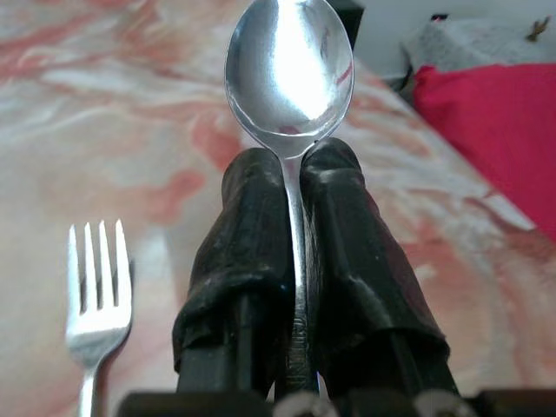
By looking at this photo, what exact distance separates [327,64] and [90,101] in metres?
0.201

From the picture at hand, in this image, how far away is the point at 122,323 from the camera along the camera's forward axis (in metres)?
0.137

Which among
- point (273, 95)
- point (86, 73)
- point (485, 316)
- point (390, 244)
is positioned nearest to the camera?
point (390, 244)

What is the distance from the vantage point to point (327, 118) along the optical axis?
11.1 centimetres

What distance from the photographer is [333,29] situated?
0.364 feet

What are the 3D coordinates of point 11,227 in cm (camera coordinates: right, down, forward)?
(-12.8, 0.9, 16.8)

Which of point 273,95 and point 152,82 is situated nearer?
point 273,95

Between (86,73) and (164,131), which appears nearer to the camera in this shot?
(164,131)

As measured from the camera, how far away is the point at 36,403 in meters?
0.121

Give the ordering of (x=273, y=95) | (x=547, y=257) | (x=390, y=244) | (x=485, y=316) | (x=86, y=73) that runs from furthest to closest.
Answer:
(x=86, y=73)
(x=547, y=257)
(x=485, y=316)
(x=273, y=95)
(x=390, y=244)

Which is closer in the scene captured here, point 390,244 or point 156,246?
point 390,244

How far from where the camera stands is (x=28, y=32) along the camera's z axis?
0.303 meters

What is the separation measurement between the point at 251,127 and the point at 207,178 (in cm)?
9.8

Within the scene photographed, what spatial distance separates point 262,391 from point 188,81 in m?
0.258

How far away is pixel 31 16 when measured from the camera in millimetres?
326

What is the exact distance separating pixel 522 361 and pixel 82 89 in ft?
1.016

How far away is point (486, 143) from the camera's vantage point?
20.50 inches

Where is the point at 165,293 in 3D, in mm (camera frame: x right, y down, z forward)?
(-49, 37, 152)

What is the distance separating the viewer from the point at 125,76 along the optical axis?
27.1cm

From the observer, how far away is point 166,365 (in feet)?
0.434

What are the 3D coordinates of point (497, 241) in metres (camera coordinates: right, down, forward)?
(0.127, 0.019, 0.201)

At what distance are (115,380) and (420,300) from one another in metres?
0.114

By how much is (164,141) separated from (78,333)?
12.9 centimetres
